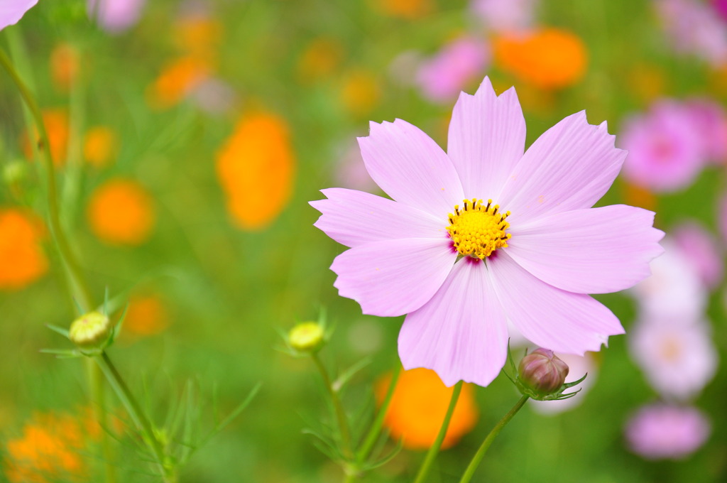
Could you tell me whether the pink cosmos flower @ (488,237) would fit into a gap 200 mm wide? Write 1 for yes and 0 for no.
1

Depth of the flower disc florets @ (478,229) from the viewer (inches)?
7.3 in

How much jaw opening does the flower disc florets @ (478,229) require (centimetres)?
1.3 cm

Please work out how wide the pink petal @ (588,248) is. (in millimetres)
16 mm

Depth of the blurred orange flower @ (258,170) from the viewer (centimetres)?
36.9 cm

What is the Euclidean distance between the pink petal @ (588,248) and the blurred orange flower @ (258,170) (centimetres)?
21.5 cm

